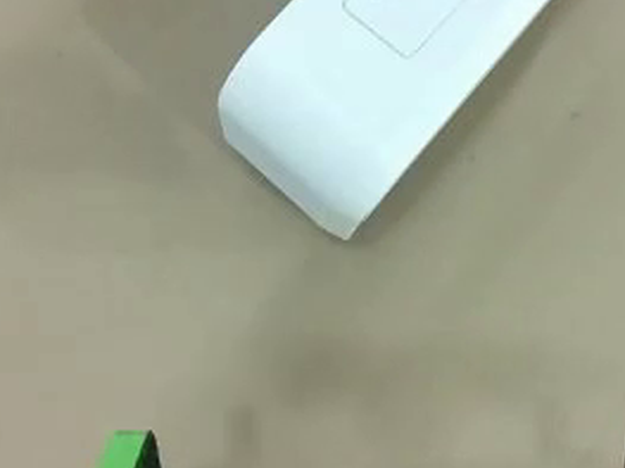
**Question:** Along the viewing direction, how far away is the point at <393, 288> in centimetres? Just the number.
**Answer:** 26.8

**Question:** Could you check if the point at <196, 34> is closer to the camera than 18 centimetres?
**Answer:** no

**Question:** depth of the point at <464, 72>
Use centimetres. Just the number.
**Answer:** 20.3

